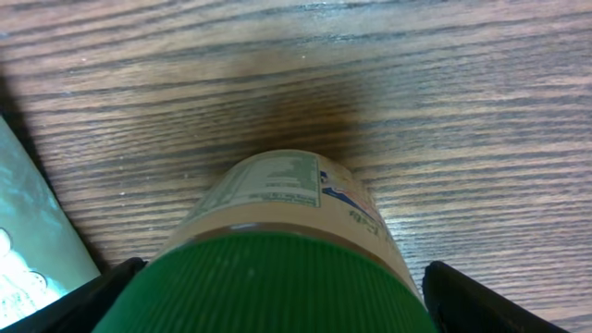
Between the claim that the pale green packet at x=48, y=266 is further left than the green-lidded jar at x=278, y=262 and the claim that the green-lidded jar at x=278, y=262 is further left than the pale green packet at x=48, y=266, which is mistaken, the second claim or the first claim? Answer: the second claim
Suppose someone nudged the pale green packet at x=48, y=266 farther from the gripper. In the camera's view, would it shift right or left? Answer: left
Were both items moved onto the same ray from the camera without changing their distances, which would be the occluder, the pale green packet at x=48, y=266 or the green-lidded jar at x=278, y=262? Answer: the green-lidded jar
